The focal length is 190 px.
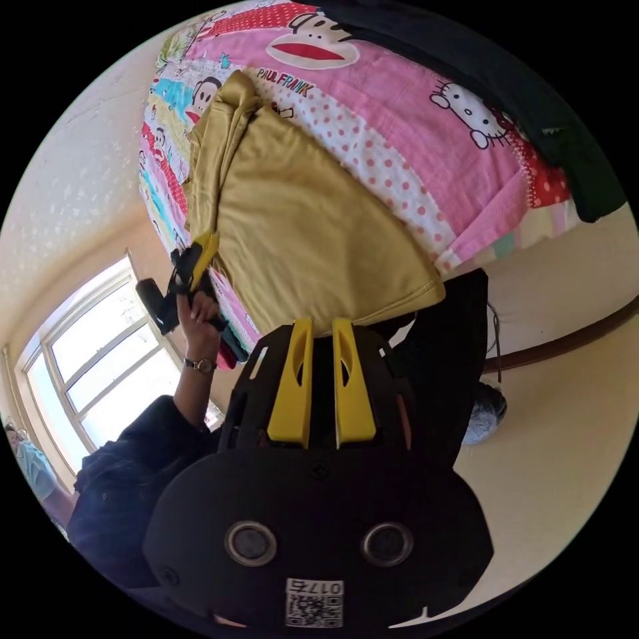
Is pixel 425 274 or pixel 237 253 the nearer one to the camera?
pixel 425 274

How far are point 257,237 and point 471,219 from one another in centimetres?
29.5

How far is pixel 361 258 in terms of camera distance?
0.191 metres

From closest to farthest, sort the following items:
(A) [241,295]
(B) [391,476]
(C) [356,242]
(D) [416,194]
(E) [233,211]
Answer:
(B) [391,476], (D) [416,194], (C) [356,242], (E) [233,211], (A) [241,295]

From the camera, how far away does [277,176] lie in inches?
7.74

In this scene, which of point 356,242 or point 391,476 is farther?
point 356,242

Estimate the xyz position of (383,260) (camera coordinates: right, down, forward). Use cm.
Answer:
(6.4, -6.9, 17.8)

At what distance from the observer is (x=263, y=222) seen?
0.255 metres

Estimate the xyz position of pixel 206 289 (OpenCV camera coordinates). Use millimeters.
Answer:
(-390, -133, 564)

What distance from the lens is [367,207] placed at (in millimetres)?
156

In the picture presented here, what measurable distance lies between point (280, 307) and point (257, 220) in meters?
0.158

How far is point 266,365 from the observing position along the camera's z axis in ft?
0.277

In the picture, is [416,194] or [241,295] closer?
[416,194]

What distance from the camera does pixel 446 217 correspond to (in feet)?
0.391

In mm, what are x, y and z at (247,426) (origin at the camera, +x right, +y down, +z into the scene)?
(-27, 36, 60)

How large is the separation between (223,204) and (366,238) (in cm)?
29.9

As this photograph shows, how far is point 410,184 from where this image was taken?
0.404 feet

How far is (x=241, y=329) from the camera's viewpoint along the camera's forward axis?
22.65 inches

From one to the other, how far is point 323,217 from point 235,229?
21.2cm

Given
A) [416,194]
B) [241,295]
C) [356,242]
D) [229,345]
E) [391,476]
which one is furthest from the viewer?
[229,345]

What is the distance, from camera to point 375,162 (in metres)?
0.129

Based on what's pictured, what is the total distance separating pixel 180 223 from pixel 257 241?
0.477 m

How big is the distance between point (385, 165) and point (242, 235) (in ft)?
0.885
